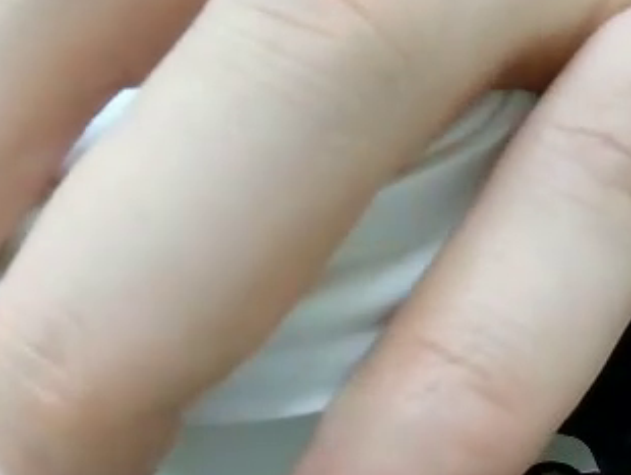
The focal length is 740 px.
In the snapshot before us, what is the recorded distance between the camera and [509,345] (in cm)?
6.6

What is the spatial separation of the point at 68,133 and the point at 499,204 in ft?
0.14

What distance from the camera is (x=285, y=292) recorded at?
0.217 feet

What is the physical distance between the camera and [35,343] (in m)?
0.06

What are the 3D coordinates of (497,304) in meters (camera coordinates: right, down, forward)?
(0.017, 0.006, 0.067)

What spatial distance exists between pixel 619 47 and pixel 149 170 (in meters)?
0.05

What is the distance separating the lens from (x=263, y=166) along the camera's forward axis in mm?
61

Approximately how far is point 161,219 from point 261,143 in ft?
0.03

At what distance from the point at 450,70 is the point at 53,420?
4.9cm

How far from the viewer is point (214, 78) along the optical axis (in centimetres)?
6.1

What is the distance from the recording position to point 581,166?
68 millimetres

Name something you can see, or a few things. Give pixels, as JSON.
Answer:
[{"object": "cup", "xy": [269, 451]}]

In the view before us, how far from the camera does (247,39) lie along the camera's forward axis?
6.2cm

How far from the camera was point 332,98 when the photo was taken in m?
0.06

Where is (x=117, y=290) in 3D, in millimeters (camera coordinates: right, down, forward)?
(-17, 5, 61)
